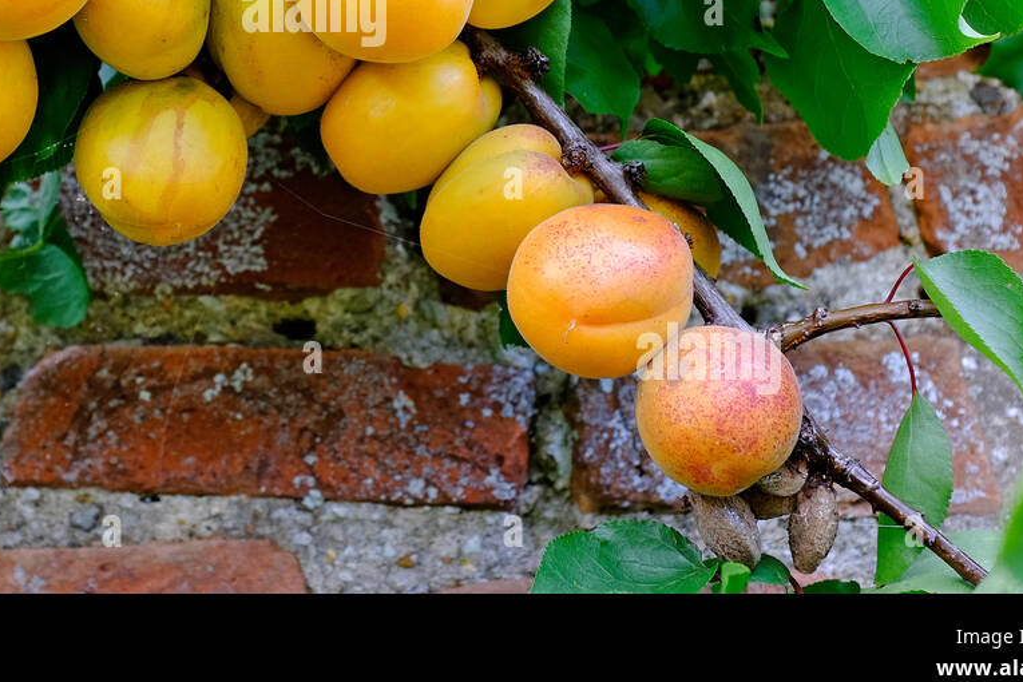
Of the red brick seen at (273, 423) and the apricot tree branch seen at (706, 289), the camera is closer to the apricot tree branch.
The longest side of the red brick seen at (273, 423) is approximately 19.7 cm.
